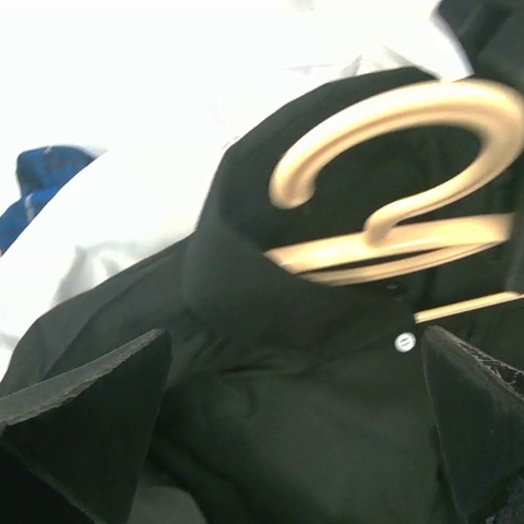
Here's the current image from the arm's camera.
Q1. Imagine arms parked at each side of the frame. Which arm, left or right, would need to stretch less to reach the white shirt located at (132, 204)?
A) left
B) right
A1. A

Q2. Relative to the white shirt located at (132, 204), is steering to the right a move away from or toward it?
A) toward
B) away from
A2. B

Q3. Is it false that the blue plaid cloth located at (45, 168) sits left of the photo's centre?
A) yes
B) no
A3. B

